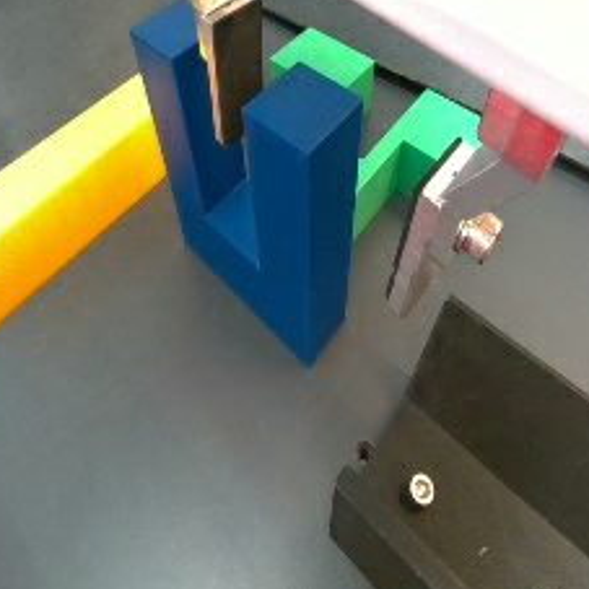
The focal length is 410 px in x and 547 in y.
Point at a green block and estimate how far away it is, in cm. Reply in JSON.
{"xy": [354, 71], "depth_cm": 27.5}
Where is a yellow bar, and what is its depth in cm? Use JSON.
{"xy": [22, 224], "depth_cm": 21.3}
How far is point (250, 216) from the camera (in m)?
0.205
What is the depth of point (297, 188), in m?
0.136
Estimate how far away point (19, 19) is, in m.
0.281
